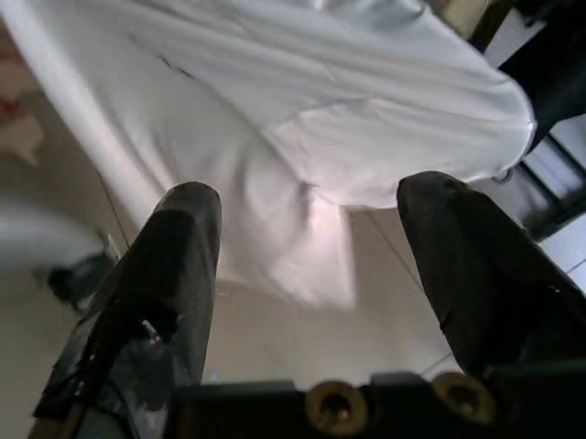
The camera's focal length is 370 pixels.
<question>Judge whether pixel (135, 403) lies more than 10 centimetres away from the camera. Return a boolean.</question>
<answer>False</answer>
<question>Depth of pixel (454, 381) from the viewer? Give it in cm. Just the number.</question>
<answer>5.4</answer>
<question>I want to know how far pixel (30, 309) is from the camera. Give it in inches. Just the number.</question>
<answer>30.2</answer>
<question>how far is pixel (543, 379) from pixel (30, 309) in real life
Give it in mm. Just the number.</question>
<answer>946</answer>
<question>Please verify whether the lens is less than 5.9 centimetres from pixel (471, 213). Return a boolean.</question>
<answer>False</answer>
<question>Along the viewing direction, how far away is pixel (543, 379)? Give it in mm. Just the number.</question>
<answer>56</answer>
